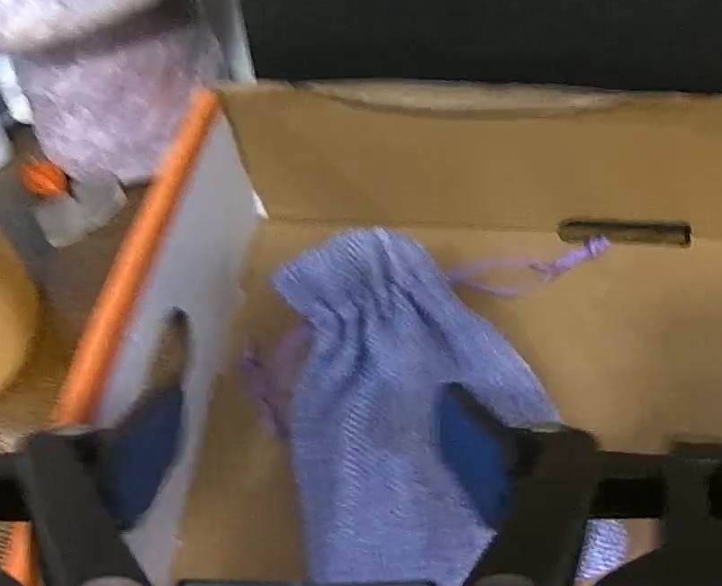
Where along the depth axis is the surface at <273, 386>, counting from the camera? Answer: 23.9 centimetres
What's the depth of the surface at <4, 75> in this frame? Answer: 33.9 centimetres
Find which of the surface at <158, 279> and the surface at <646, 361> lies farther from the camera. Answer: the surface at <646, 361>
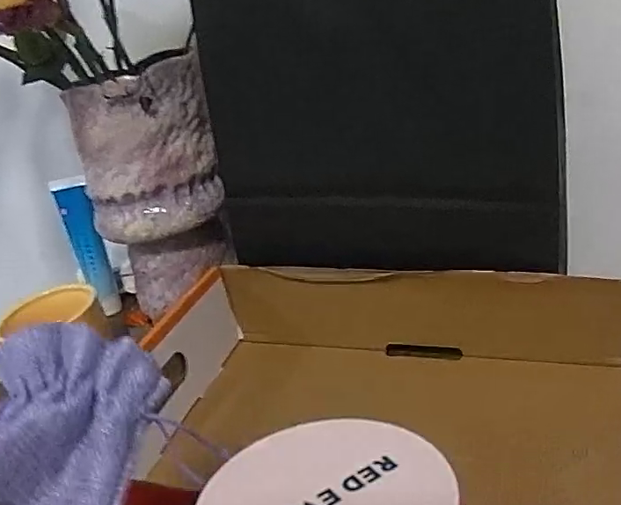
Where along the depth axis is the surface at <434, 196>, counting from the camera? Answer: 44.2 centimetres
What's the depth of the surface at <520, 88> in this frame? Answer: 38.6 centimetres
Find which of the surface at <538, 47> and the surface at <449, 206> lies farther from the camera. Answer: the surface at <449, 206>
